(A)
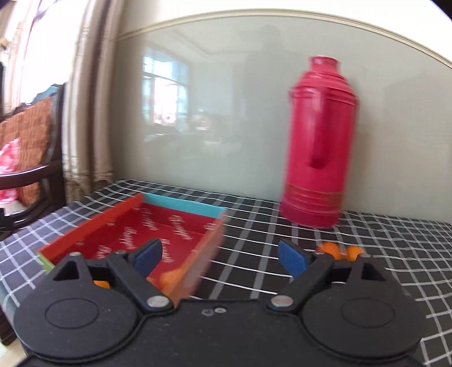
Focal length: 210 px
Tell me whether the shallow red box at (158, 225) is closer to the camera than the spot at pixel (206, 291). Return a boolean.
False
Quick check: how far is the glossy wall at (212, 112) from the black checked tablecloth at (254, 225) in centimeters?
My estimate is 33.1 cm.
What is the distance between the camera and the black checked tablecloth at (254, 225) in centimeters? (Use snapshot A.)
About 40.4 cm from the camera.
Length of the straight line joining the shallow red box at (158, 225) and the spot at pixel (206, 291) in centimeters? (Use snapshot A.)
Close to 17.9 cm.
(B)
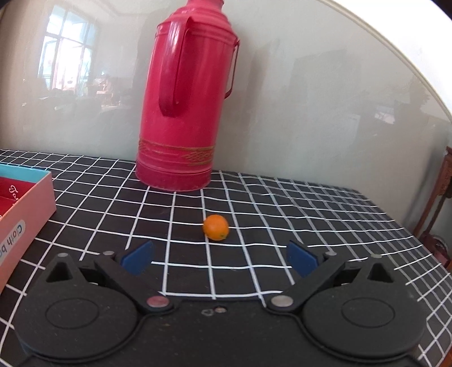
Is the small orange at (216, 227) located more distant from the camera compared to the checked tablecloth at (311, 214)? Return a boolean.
False
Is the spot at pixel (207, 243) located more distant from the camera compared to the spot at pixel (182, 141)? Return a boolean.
False
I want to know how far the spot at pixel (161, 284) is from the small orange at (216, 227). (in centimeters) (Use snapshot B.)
Around 9.5 cm, point to point.
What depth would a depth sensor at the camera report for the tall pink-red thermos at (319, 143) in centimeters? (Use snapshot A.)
Close to 33.6 cm.
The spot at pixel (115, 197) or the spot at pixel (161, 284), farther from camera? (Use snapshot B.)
Looks like the spot at pixel (115, 197).
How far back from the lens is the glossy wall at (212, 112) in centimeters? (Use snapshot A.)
Somewhere near 54.8 cm.
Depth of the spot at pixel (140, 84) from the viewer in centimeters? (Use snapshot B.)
39.0 cm from the camera.
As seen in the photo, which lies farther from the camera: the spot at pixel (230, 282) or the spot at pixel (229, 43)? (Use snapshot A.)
The spot at pixel (229, 43) is further.
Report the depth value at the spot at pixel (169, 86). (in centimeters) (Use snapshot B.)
25.4 cm or so.
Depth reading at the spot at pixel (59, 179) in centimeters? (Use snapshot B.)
I'd estimate 29.1 cm.
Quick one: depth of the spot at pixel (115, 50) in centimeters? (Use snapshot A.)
52.6 cm.
